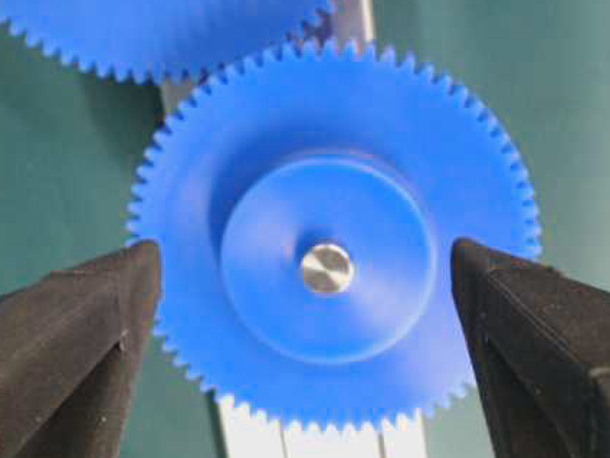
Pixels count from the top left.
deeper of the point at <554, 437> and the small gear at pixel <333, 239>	The small gear at pixel <333, 239>.
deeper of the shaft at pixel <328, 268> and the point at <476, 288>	The shaft at pixel <328, 268>.
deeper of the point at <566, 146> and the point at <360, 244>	The point at <566, 146>.
